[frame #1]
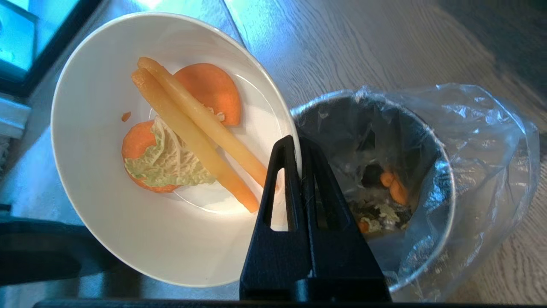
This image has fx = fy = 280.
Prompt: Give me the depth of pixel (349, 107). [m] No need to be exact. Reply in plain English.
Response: The camera depth at pixel (349, 107) is 0.28 meters.

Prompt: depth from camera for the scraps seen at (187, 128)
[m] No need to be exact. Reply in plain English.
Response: The scraps seen at (187, 128) appear at a camera distance of 0.13 meters.

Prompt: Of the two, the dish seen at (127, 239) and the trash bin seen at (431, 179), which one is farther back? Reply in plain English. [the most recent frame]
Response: Between the trash bin seen at (431, 179) and the dish seen at (127, 239), the one that lies farther from the camera is the trash bin.

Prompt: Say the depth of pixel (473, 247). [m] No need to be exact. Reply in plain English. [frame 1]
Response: The camera is separated from pixel (473, 247) by 0.20 meters.

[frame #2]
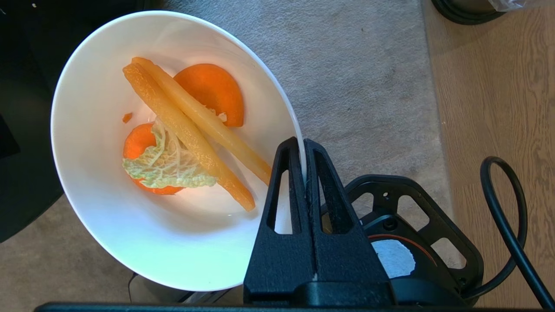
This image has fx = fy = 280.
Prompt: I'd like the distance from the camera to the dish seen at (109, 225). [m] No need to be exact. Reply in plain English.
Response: The z-distance from the camera to the dish seen at (109, 225) is 0.13 meters.

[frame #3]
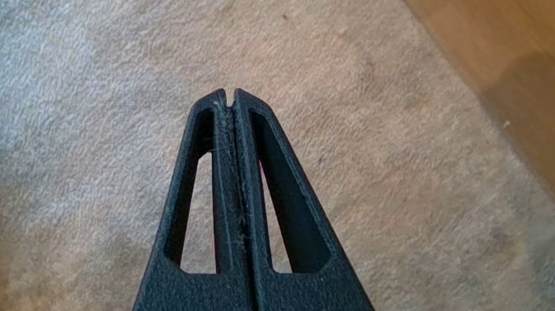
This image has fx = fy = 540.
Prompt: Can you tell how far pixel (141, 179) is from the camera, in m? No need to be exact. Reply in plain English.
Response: The camera is separated from pixel (141, 179) by 0.66 meters.

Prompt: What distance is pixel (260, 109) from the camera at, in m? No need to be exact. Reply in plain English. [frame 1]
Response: The photo places pixel (260, 109) at a depth of 0.14 meters.

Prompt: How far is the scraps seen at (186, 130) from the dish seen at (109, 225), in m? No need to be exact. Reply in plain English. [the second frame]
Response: The distance of the scraps seen at (186, 130) from the dish seen at (109, 225) is about 0.06 meters.

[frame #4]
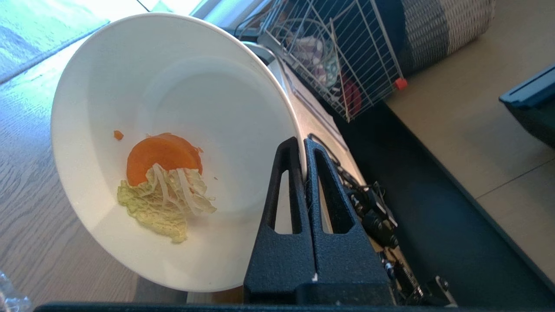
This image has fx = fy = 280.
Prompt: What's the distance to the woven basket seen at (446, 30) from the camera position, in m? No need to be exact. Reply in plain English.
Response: Judging by eye, the woven basket seen at (446, 30) is 0.82 meters from the camera.

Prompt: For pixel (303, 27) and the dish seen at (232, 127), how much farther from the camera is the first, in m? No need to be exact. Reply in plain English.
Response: Subtracting the depth of the dish seen at (232, 127) from that of pixel (303, 27) gives 0.67 meters.

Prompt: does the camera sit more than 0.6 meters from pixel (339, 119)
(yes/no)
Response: yes

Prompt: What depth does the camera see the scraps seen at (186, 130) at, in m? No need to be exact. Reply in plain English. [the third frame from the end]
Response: The camera is separated from the scraps seen at (186, 130) by 0.13 meters.

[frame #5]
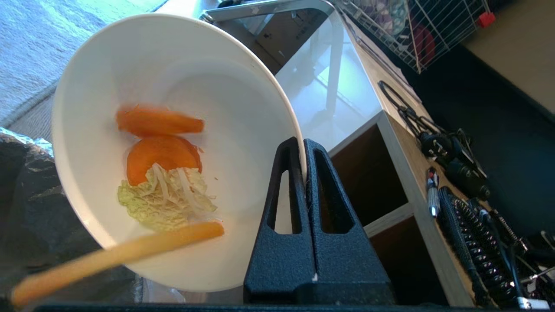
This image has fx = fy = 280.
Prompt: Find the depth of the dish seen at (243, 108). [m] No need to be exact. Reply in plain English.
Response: The distance from the camera to the dish seen at (243, 108) is 0.14 meters.

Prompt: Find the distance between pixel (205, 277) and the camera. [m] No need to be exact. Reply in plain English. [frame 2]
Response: Along the camera's viewing axis, pixel (205, 277) is 0.13 meters out.

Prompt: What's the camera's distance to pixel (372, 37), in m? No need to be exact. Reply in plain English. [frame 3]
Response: The camera is separated from pixel (372, 37) by 0.73 meters.

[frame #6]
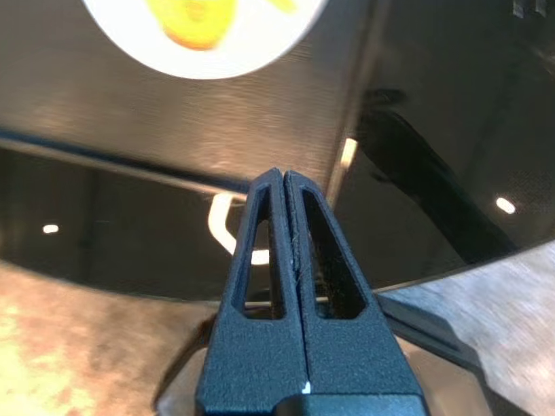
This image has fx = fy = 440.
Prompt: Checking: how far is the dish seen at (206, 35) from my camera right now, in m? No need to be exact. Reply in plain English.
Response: The camera is separated from the dish seen at (206, 35) by 0.22 meters.

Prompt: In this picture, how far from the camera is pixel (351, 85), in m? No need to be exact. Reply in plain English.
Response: Pixel (351, 85) has a depth from the camera of 0.25 meters.

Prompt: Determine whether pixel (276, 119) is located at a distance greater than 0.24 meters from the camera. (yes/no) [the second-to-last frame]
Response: no

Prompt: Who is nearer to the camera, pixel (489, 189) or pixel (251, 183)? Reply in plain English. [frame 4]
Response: Between pixel (251, 183) and pixel (489, 189), the nearer to the camera turns out to be pixel (251, 183).

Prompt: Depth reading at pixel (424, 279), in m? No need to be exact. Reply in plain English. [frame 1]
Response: The camera is separated from pixel (424, 279) by 0.20 meters.

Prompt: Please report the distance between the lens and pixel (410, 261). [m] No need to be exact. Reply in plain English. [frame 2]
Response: Pixel (410, 261) has a depth from the camera of 0.20 meters.

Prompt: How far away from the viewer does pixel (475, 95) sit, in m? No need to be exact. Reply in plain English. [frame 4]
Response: In camera coordinates, pixel (475, 95) has a depth of 0.79 meters.

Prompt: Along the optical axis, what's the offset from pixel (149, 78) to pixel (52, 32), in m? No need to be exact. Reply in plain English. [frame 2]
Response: From the camera, pixel (52, 32) is more distant than pixel (149, 78) by 0.16 meters.

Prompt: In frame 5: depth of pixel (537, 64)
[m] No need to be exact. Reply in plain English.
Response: The photo places pixel (537, 64) at a depth of 0.68 meters.

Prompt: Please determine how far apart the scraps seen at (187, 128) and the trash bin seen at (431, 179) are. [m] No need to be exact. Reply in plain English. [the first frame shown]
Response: The 3D distance between the scraps seen at (187, 128) and the trash bin seen at (431, 179) comes to 0.20 meters.

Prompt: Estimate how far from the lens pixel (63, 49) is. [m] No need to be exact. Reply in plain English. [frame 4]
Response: Pixel (63, 49) has a depth from the camera of 0.61 meters.

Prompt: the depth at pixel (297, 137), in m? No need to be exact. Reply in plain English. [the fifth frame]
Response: Pixel (297, 137) sits 0.12 meters from the camera.

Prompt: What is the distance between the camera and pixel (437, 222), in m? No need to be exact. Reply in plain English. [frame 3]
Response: The z-distance from the camera to pixel (437, 222) is 0.72 meters.

